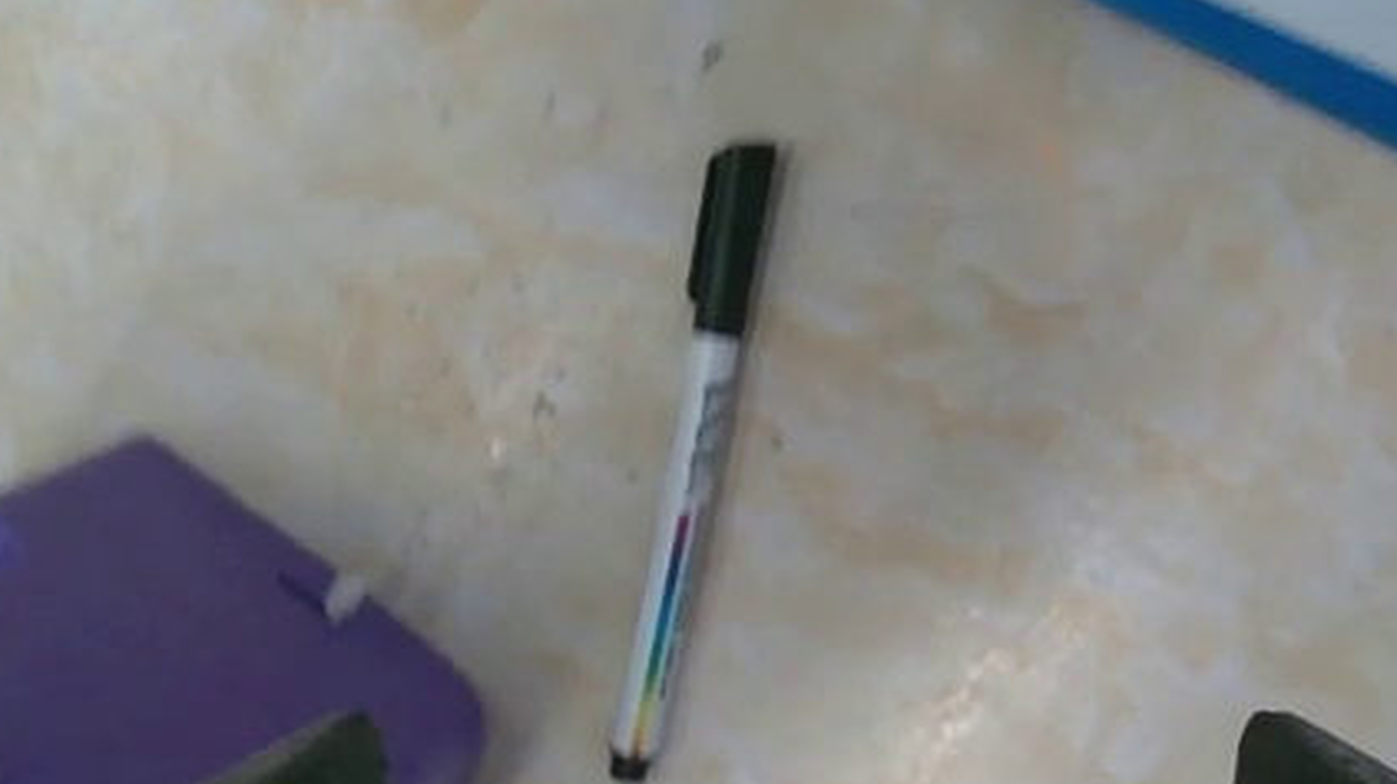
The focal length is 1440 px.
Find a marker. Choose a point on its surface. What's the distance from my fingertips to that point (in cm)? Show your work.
Where the fingertips would meet: pixel (813, 750), depth ~ 14.9 cm
Marker: pixel (749, 163), depth ~ 29.8 cm
Ahead = object depth - fingertip depth = 29.8 - 14.9 = 14.9 cm
Right of the fingertips ~ -1.7 cm
Down from the fingertips ~ -10.1 cm
Distance = sqrt(ahead**2 + right**2 + down**2) = sqrt(14.9**2 + (-1.7)**2 + (-10.1)**2) = 18.1 cm
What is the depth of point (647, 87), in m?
0.305
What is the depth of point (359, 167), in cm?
30.8
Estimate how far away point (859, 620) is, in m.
0.320
